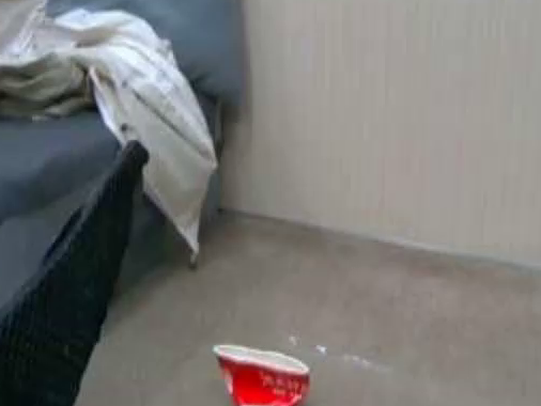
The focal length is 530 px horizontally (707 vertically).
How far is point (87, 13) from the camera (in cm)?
123.0
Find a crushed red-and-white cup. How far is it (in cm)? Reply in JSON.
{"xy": [264, 386], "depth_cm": 82.3}
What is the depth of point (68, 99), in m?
1.08
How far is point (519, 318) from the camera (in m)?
1.05
